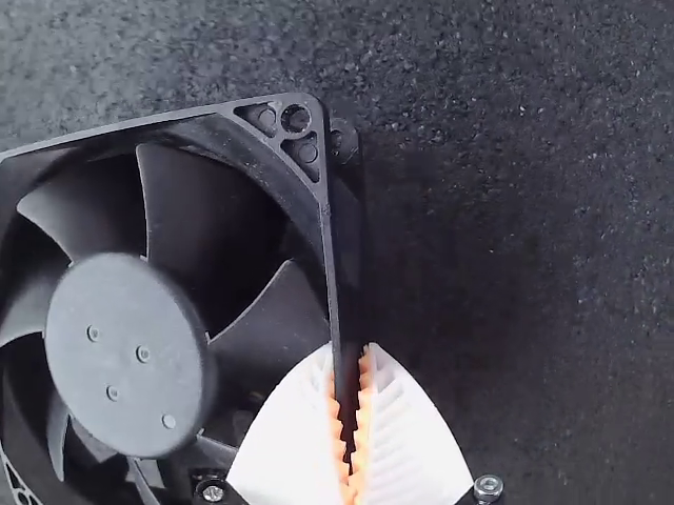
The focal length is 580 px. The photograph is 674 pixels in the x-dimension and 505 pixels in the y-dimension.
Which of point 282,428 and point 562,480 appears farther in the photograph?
point 562,480

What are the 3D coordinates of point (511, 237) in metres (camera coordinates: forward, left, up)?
(0.130, -0.039, 0.006)

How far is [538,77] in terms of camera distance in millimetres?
119

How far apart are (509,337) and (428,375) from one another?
0.074ft

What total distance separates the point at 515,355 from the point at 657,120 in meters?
0.07

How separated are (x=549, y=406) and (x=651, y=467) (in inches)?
1.61

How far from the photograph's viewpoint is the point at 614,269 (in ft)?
0.41

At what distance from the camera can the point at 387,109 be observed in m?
0.13

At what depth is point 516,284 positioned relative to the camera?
13.2 centimetres

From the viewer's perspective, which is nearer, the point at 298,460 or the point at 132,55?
the point at 298,460

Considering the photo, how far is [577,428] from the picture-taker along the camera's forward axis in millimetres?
136

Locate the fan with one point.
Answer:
[159, 348]

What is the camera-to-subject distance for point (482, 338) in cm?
13.7

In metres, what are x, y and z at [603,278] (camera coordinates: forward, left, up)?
(0.127, -0.062, -0.003)

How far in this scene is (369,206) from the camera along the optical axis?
13.5 cm

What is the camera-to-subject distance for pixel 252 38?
0.435 feet
